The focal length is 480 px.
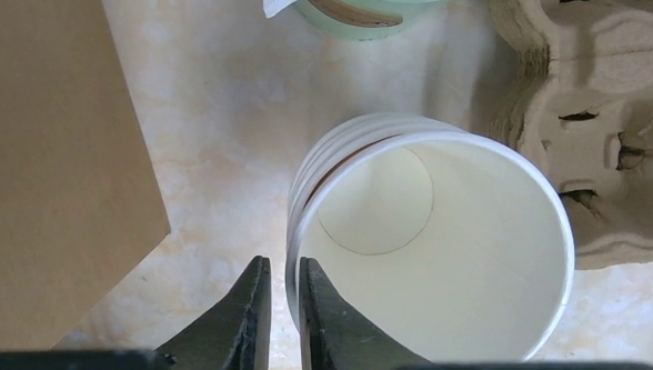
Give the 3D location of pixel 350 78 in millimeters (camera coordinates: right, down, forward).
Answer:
(14, -68, 312)

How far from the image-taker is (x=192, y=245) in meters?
0.326

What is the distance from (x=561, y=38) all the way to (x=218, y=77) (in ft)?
0.632

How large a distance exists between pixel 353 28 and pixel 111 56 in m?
0.149

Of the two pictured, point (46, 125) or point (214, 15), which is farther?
point (214, 15)

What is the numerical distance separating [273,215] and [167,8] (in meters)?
0.149

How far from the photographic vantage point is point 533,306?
0.162 metres

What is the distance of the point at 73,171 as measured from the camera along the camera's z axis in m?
0.216

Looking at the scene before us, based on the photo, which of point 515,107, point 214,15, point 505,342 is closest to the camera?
point 505,342

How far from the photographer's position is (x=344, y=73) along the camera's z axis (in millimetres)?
311

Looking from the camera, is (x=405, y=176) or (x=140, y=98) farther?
(x=140, y=98)

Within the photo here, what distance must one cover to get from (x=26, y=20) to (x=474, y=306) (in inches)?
8.74

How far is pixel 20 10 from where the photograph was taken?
199 millimetres

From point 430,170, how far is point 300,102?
0.117 m

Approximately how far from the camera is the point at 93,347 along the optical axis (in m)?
0.335

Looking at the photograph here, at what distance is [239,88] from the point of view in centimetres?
30.9

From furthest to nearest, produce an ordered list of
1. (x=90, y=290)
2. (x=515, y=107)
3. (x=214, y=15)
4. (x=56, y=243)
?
(x=214, y=15) > (x=515, y=107) > (x=90, y=290) > (x=56, y=243)

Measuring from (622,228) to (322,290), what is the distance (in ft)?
0.723

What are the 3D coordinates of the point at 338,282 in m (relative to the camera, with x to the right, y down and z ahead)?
(0.005, 0.045, 0.219)

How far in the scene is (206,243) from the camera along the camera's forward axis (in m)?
0.327

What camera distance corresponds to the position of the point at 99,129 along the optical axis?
0.826ft

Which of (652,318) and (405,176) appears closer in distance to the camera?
(405,176)

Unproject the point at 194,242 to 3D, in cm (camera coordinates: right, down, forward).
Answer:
(-9.2, 4.0, 32.6)
